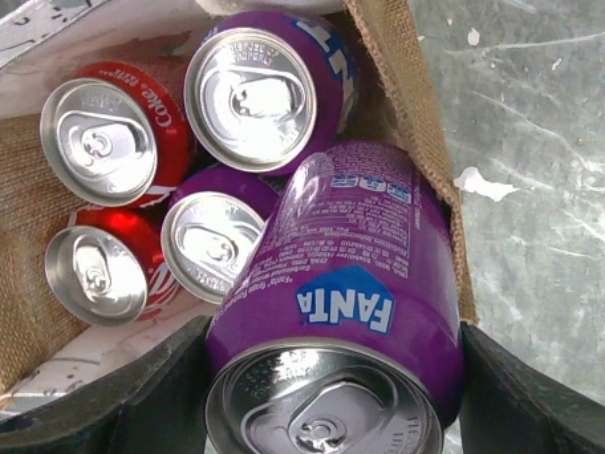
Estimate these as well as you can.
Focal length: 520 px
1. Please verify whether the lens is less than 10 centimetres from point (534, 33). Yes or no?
no
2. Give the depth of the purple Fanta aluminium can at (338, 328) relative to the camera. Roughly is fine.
Maybe 10 centimetres.
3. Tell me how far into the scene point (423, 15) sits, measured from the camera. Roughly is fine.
It's roughly 28 centimetres from the lens.
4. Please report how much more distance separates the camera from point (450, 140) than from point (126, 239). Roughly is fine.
Around 6 centimetres, I think.
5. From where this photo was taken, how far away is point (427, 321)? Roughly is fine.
11 centimetres or so.
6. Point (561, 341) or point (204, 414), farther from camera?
Point (561, 341), by depth.
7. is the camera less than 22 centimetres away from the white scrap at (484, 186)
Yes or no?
no
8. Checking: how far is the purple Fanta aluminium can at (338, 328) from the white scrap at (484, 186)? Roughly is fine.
That's roughly 23 centimetres.
